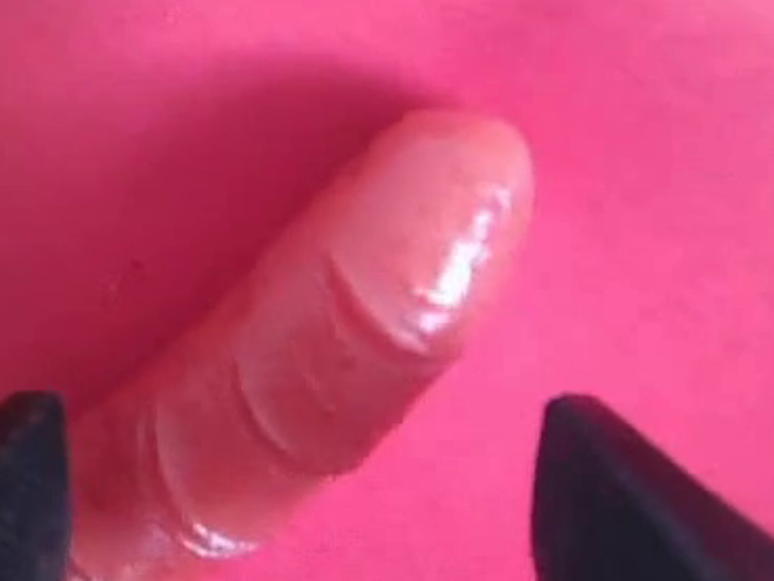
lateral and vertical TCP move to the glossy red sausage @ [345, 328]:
right by 0.4 centimeters; up by 1.6 centimeters
